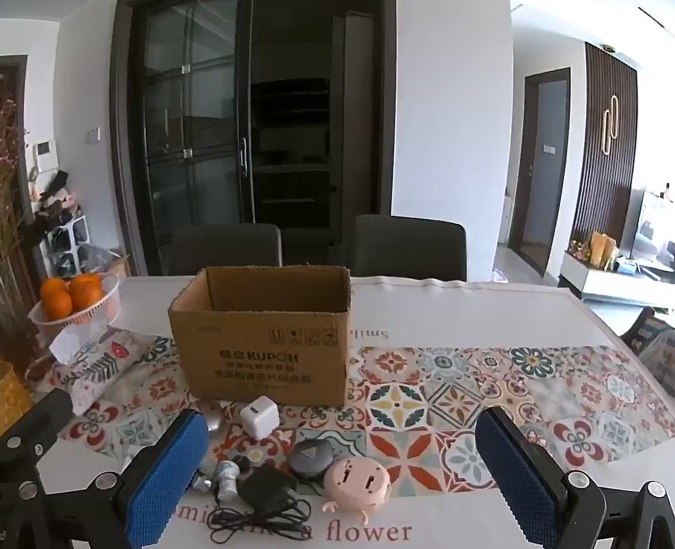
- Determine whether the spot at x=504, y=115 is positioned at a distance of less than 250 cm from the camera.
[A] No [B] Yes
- [B]
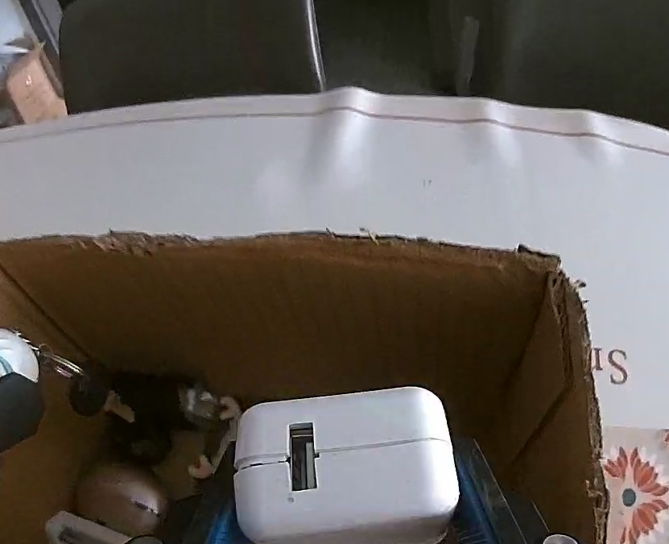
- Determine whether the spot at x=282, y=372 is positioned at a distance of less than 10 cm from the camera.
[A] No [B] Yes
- [A]
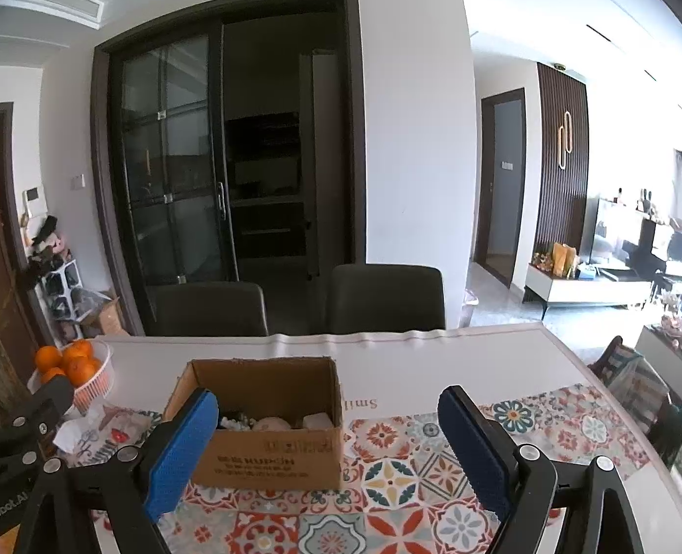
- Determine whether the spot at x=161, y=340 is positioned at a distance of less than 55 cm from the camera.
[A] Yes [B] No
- [B]
